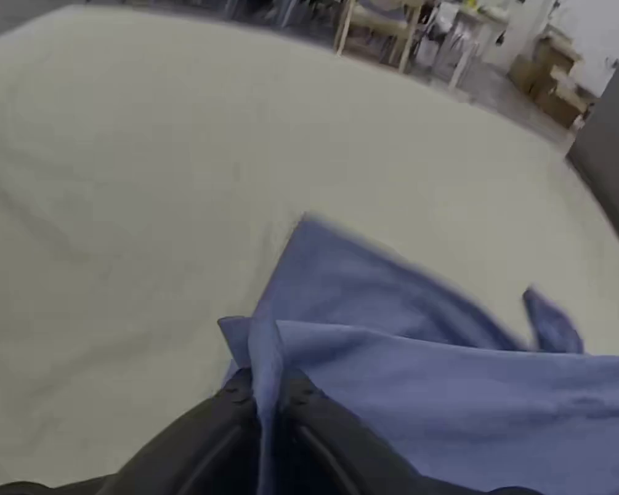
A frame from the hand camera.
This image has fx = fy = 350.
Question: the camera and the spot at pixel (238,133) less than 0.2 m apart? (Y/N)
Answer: N

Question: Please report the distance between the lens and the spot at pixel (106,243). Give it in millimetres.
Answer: 350 mm

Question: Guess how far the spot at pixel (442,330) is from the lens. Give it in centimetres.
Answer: 39.7 cm

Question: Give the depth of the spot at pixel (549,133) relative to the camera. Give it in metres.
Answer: 3.383 m

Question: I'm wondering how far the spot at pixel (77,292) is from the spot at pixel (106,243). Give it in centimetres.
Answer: 7.0 cm

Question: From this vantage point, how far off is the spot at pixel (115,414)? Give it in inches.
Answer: 9.8 in

